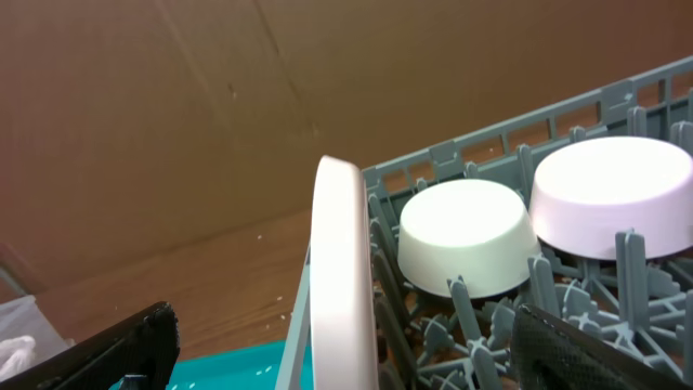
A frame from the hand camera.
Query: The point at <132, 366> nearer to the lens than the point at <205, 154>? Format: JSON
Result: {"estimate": true}
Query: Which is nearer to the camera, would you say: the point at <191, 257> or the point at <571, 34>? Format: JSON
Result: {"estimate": "point at <571, 34>"}
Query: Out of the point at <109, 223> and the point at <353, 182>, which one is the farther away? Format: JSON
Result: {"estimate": "point at <109, 223>"}
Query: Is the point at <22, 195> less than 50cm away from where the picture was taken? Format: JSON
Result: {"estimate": false}
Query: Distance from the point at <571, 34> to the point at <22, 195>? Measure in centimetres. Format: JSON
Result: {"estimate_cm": 104.9}
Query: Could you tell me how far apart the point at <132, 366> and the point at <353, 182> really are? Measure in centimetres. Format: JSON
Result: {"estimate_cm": 11.5}
